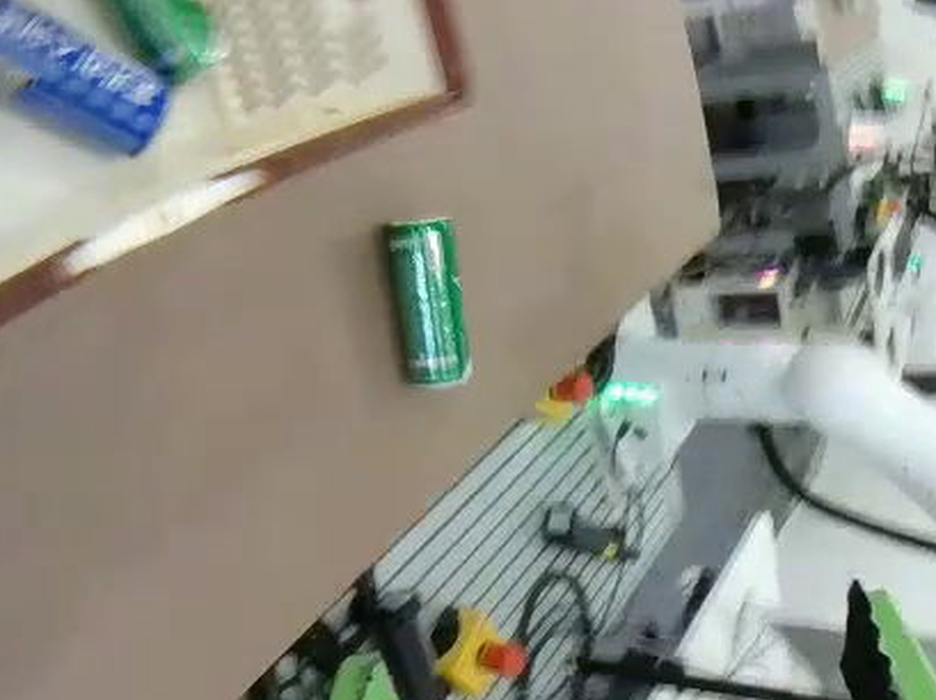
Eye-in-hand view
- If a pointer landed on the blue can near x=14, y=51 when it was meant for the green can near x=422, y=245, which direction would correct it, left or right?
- right
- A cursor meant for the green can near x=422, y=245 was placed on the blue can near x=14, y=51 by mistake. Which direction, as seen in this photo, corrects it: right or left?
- right
